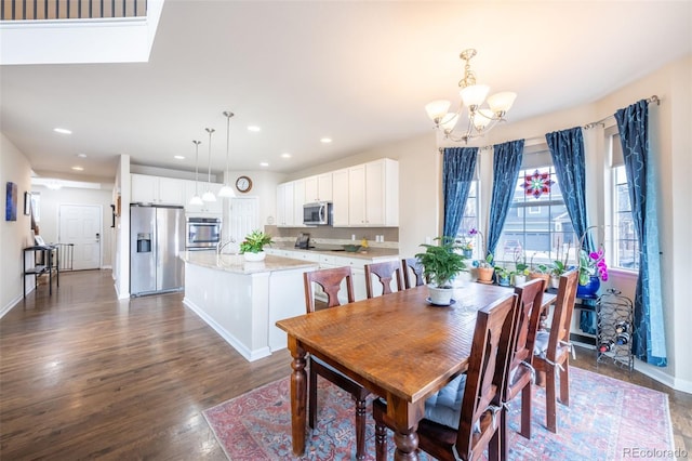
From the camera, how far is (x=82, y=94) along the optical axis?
274 cm

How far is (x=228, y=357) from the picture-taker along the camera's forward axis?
2.77 meters

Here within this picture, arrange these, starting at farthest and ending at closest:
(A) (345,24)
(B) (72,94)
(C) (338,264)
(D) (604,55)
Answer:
(C) (338,264) > (B) (72,94) > (D) (604,55) > (A) (345,24)

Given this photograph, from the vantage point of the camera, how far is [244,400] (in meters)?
2.08

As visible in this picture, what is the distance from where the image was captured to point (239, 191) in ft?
20.6

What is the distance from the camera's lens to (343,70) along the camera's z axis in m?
2.32

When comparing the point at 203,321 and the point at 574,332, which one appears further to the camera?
the point at 203,321

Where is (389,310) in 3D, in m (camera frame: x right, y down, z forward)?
(0.28, 0.51, 1.79)

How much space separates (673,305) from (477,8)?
8.92 feet

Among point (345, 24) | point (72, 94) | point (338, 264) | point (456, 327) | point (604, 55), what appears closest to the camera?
point (456, 327)

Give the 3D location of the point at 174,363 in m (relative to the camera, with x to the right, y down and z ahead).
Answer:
(-1.62, 1.25, 2.65)

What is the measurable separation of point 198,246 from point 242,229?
3.11 ft

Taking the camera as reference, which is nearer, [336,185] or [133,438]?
[133,438]

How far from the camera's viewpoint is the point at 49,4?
2656 mm

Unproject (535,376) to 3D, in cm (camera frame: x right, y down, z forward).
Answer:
(137, 105, 204)

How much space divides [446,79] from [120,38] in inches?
104

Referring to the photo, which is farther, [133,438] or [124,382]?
[124,382]

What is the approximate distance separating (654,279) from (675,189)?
73 centimetres

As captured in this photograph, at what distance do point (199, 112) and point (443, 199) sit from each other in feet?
10.4

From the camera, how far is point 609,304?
9.16 ft

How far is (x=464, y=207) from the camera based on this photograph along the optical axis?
3658mm

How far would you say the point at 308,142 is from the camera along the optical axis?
14.1ft

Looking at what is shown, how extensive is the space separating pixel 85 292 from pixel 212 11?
6142mm
